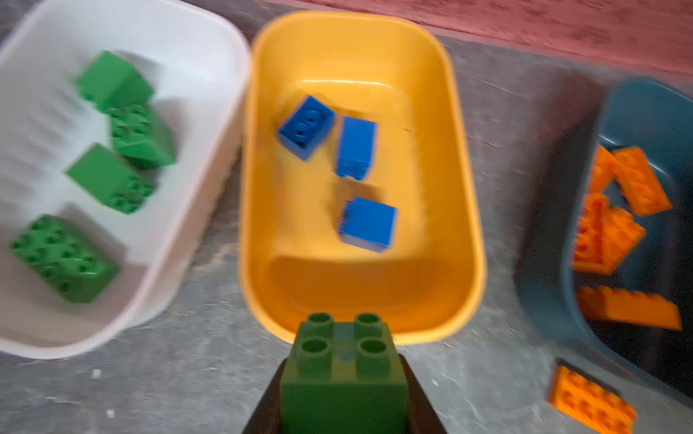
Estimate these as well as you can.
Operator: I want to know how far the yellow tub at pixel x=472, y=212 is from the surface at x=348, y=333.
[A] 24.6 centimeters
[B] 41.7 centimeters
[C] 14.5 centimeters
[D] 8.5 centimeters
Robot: C
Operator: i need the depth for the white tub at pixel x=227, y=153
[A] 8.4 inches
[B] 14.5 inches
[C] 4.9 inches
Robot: A
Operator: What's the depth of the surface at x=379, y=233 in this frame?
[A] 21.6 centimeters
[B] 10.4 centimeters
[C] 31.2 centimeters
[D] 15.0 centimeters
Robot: A
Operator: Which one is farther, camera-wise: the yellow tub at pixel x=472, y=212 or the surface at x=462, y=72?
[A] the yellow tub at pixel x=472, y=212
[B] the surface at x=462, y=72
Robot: B
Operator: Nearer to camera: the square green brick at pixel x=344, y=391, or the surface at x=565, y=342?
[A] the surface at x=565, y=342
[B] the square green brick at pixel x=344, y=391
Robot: B
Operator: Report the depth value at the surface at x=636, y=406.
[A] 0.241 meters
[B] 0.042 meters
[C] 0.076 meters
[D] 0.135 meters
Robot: A
